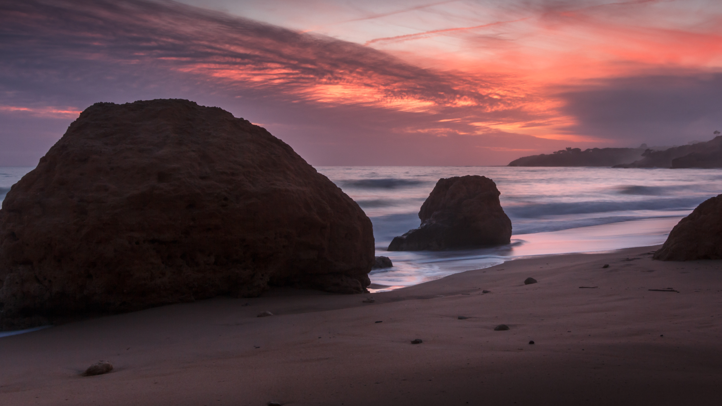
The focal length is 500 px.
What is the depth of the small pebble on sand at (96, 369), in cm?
297.3
